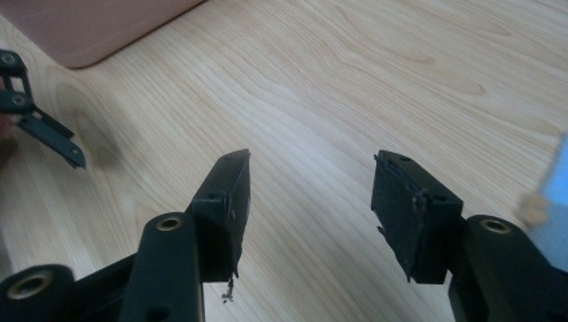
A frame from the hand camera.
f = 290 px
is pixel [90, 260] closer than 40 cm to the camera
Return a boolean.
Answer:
True
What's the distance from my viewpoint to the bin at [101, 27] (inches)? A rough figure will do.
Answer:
Maybe 9 in.
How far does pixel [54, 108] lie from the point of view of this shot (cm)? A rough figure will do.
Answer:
That's 23 cm.
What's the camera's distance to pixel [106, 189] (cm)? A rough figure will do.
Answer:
Around 19 cm.
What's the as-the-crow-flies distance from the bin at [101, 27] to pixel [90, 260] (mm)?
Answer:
Estimated: 181 mm.
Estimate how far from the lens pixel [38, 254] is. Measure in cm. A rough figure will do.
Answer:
Roughly 18 cm.
